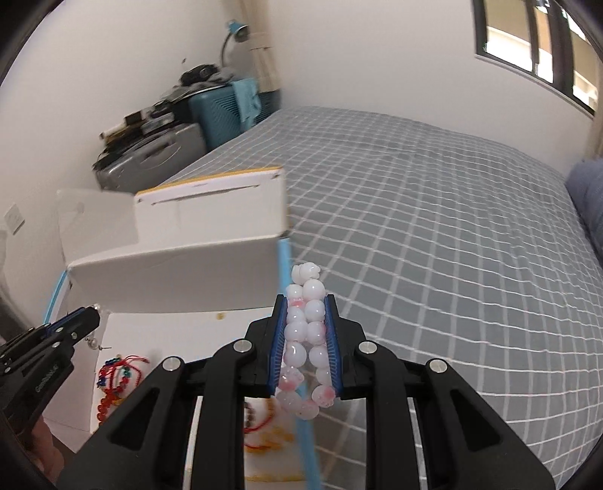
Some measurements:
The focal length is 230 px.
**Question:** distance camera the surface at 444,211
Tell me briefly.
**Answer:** About 18.1 in.

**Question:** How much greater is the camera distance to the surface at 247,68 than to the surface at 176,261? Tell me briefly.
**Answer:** Approximately 28.2 in.

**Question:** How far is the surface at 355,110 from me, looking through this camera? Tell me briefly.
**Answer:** 36.9 in or so.

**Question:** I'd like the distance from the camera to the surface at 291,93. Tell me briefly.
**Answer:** About 41.1 in.

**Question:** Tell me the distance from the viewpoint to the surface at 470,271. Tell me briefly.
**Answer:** Somewhere near 12.8 in.

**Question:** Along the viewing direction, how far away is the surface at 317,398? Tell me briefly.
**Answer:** Somewhere near 3.3 in.

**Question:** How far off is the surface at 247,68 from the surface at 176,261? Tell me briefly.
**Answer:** Estimated: 47.7 in.

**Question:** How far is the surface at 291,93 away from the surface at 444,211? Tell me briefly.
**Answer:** About 40.1 in apart.

